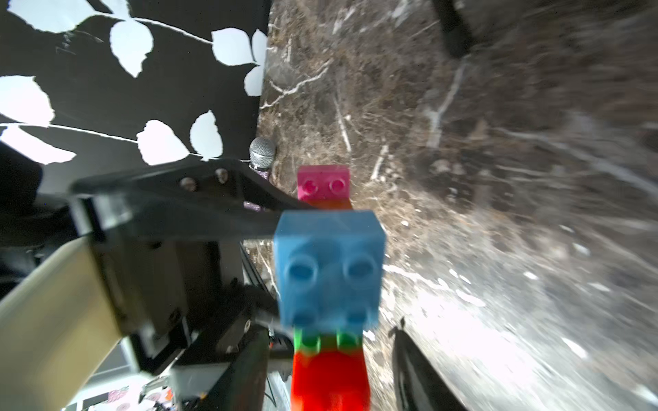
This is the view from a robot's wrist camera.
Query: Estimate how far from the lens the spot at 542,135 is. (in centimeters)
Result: 14.9 centimeters
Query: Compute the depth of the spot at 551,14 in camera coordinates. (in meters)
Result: 0.146 meters
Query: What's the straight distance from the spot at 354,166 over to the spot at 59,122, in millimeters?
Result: 563 millimeters
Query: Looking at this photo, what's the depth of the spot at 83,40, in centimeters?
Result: 41.6 centimeters
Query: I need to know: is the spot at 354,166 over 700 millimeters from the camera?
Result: no
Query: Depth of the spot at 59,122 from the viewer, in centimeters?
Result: 43.1 centimeters
